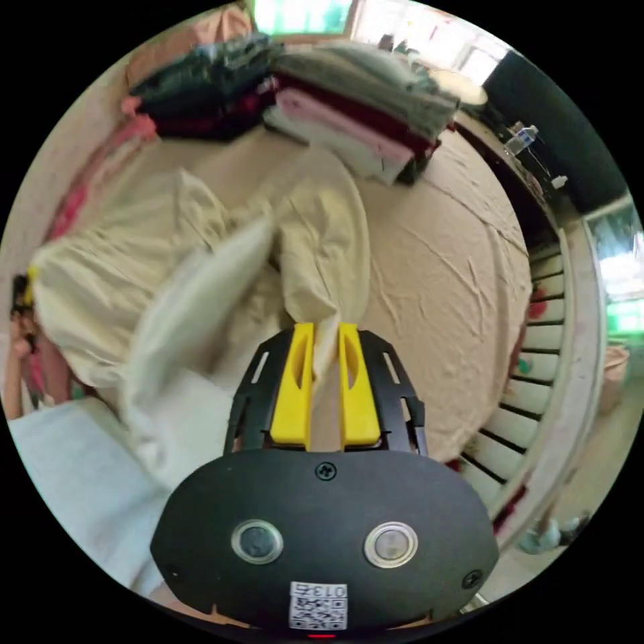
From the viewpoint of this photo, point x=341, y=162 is 297 millimeters away.
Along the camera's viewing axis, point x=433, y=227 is 316 millimeters out.
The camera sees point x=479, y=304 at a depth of 314 millimeters.
